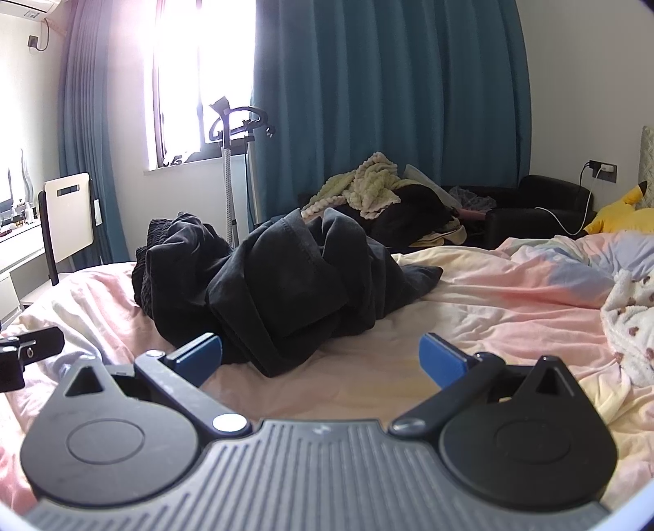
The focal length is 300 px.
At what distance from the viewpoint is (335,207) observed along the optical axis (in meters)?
1.394

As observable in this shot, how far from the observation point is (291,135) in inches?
59.71

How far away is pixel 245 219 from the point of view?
1526 mm

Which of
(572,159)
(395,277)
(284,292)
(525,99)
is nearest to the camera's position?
(284,292)

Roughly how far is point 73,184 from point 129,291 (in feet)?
3.031

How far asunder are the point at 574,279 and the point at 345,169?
1.350 meters

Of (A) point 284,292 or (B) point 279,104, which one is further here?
(B) point 279,104

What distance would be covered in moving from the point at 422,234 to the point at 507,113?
1.125 metres

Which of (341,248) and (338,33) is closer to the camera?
(341,248)

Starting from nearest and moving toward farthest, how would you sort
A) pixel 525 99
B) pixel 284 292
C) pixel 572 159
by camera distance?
1. pixel 284 292
2. pixel 572 159
3. pixel 525 99

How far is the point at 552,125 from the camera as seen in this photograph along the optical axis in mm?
1276

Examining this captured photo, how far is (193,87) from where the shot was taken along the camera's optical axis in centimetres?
154.8

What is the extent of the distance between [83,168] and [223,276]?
1918mm

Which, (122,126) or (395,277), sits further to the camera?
(122,126)

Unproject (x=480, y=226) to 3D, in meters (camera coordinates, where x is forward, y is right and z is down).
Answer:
(1.262, 0.731, -0.171)

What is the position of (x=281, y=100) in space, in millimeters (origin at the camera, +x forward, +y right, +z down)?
(1425, -214, -853)

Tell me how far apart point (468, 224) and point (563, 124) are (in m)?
0.907

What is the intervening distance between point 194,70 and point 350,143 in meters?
1.101

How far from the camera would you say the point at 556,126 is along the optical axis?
4.055 ft

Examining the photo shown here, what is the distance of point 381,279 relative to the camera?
1.375 ft

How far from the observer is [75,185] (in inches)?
39.02

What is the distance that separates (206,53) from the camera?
1.452 m

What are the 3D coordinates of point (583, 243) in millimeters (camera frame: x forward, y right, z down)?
(610, 721, -55)
